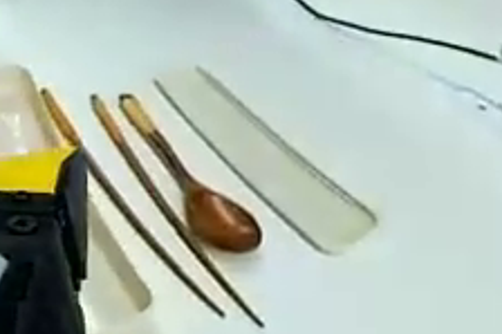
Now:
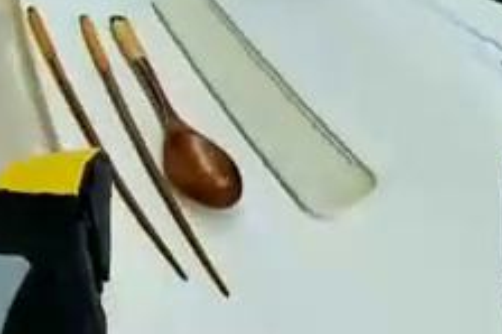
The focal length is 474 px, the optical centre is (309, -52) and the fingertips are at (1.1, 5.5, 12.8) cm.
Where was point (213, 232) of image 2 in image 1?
[240, 274]
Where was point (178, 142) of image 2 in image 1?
[198, 201]
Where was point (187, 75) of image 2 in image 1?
[197, 144]
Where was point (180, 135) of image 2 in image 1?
[199, 195]
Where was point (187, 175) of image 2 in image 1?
[211, 228]
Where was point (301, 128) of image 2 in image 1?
[304, 180]
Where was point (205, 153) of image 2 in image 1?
[223, 208]
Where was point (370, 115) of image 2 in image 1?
[364, 164]
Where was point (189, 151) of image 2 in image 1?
[209, 207]
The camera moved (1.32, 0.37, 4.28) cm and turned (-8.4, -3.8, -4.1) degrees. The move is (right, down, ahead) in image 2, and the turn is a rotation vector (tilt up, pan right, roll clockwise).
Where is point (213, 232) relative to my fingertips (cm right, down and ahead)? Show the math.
In image 1: (240, 274)
Lens distortion: too large to triangulate
Estimated depth ≈ 21.3 cm
Right of the camera ≈ -5.0 cm
Down from the camera ≈ 15.0 cm
Offset = (right, down, depth) - fingertips = (-5.0, 15.0, 21.3) - (1.1, 5.5, 12.8) = (-6.1, 9.5, 8.5) cm
Would the fingertips close on that exact spot? no
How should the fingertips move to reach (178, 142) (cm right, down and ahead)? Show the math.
In image 1: (198, 201)
Lens distortion: too large to triangulate
Estimated depth ≈ 25.2 cm
Right of the camera ≈ -7.6 cm
Down from the camera ≈ 11.3 cm
Offset = (right, down, depth) - fingertips = (-7.6, 11.3, 25.2) - (1.1, 5.5, 12.8) = (-8.7, 5.8, 12.4) cm
Would the fingertips close on that exact spot? no
